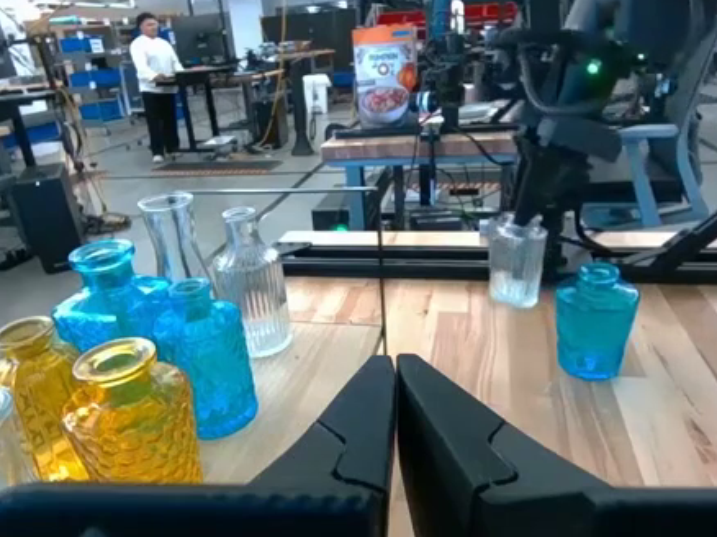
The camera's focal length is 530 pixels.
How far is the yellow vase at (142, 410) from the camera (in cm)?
29.8
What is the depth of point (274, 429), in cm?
38.7
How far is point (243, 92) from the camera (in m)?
5.095
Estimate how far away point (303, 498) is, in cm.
3.5
